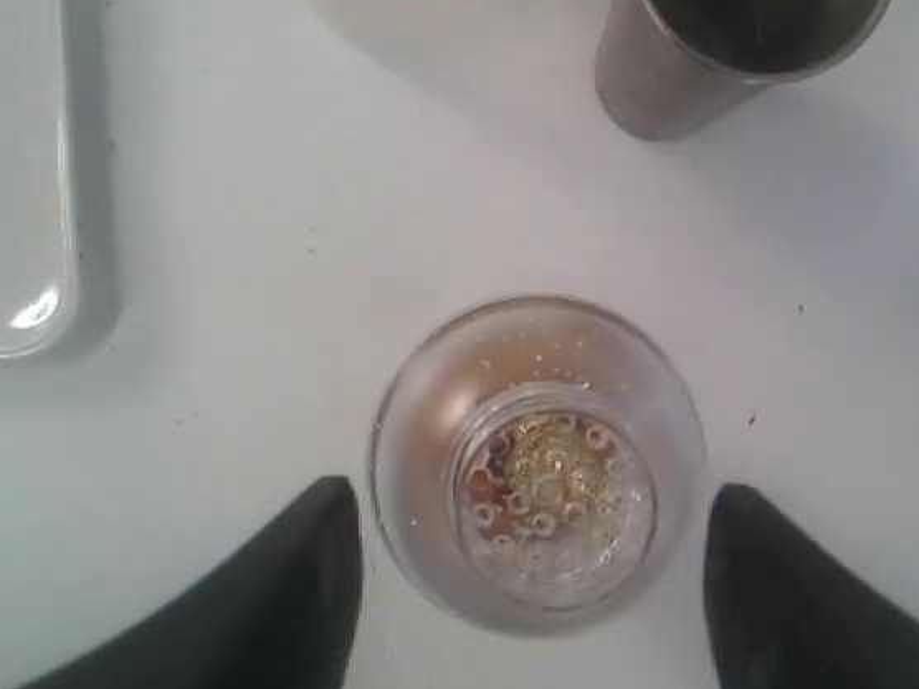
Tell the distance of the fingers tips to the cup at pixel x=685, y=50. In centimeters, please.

Roughly 18.3 centimetres.

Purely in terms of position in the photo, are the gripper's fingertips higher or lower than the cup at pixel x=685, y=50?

Lower.

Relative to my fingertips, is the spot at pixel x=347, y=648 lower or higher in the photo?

Lower.

